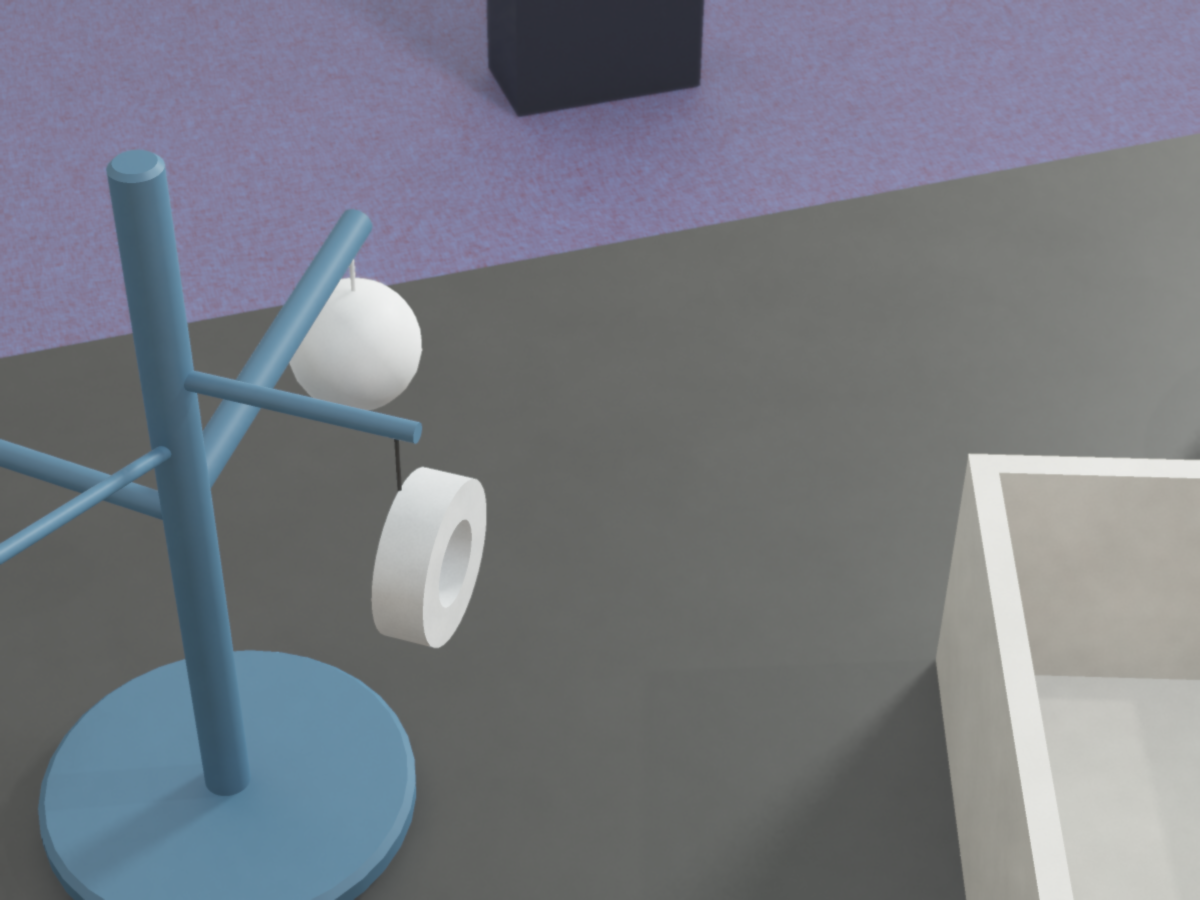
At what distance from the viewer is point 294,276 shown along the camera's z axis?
8.845 feet

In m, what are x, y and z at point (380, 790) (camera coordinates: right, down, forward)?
(-0.090, 0.140, 0.872)

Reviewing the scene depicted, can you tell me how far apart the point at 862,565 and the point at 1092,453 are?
14.9 cm

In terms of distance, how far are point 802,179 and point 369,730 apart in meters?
2.078

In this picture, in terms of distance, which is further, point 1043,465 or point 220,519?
point 220,519

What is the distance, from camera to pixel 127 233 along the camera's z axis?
69.2 centimetres

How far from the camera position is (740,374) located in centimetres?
111.0

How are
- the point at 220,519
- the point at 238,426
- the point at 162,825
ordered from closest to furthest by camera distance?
the point at 238,426, the point at 162,825, the point at 220,519

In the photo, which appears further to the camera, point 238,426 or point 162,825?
point 162,825

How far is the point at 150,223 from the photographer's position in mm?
690

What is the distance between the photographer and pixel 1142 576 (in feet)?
2.958

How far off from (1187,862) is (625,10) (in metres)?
2.230

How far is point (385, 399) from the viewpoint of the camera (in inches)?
35.34

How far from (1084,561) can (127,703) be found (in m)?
0.411

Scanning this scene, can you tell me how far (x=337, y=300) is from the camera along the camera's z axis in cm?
88.3

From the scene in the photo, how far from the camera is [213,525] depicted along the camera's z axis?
78.4 centimetres

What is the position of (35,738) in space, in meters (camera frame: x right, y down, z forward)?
(-0.242, 0.123, 0.910)

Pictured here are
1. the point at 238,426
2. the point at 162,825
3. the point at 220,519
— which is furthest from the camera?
the point at 220,519

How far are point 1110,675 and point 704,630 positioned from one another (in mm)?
181

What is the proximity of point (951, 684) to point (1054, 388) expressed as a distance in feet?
0.834

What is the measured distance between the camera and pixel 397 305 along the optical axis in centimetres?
89.2

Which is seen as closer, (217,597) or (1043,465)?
(217,597)

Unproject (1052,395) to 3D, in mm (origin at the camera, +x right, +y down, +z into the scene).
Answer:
(234, -28, 1100)
